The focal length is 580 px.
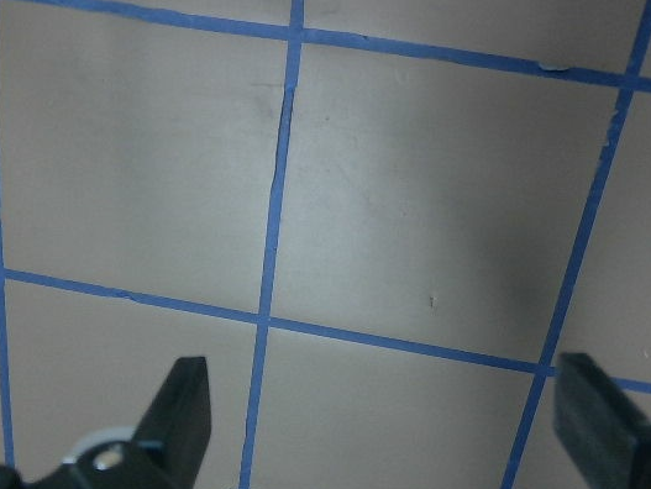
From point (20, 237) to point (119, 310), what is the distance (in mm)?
104

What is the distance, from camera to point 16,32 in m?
0.442

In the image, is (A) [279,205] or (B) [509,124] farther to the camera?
(A) [279,205]

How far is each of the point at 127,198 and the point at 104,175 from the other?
2.6cm

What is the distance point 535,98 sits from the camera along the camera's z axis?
40.9cm

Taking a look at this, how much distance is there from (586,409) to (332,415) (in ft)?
1.384

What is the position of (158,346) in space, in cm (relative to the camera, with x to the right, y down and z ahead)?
(-14.9, 9.1, 52.5)

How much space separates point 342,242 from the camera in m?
0.467

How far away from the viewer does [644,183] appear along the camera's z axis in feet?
1.376

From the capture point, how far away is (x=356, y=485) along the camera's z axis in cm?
55.2

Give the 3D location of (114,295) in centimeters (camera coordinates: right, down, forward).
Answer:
(-18.5, 4.5, 51.4)

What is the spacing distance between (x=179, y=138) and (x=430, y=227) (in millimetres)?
209

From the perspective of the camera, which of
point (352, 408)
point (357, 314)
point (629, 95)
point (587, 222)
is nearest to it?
point (629, 95)

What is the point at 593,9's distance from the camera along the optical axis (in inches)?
15.10

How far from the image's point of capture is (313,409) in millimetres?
528

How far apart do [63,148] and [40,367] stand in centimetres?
21.6

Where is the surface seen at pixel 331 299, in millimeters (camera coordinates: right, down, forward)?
(5, 46, 487)

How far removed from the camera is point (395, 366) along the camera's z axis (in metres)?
0.501

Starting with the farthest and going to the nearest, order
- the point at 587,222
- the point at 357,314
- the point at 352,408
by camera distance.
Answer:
the point at 352,408 → the point at 357,314 → the point at 587,222

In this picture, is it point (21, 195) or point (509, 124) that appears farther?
point (21, 195)

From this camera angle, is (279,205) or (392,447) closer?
(279,205)

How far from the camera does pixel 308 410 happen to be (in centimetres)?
52.9

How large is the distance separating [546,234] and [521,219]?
0.023m
